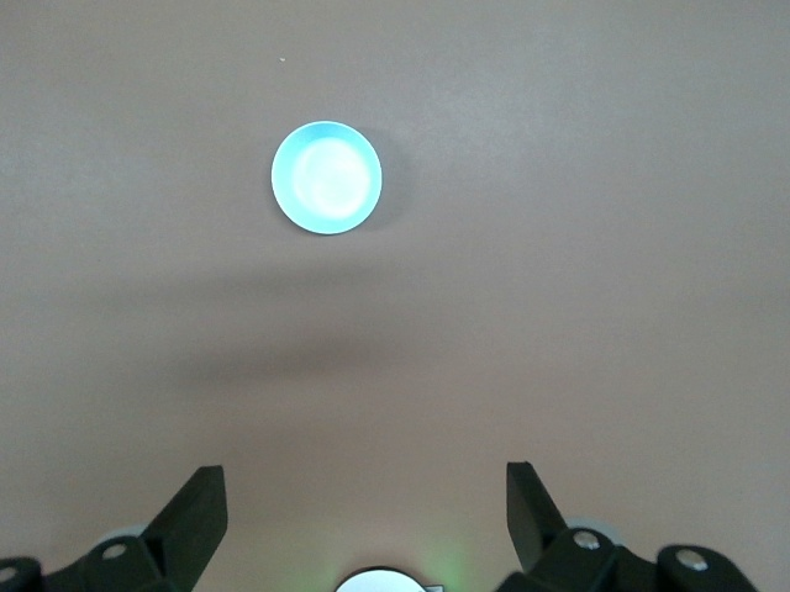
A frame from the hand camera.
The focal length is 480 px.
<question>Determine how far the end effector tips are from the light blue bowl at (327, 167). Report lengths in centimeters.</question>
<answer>44.2 cm</answer>
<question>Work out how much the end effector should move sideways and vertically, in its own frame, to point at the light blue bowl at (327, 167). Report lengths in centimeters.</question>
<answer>left 6.6 cm, up 16.4 cm</answer>
